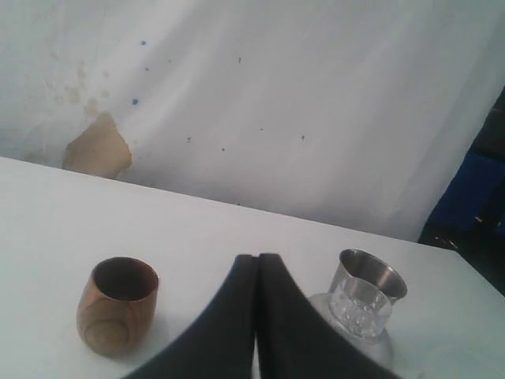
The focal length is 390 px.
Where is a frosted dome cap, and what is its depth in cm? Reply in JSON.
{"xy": [358, 310], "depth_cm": 45.5}
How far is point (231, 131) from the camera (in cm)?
76.6
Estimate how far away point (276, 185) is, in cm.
84.1
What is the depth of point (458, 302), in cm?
76.5
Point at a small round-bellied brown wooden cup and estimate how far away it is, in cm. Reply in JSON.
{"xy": [117, 304], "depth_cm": 36.4}
